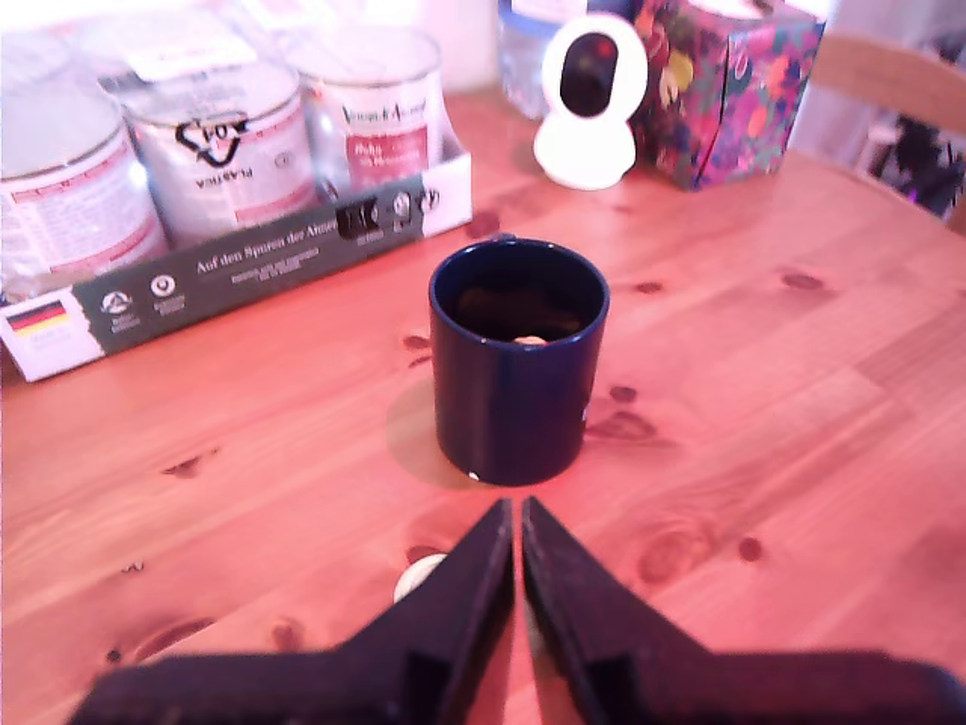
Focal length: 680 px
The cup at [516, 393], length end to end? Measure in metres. 0.124 metres
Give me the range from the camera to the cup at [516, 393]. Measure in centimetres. 30.4 centimetres
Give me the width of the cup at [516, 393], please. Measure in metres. 0.077 metres
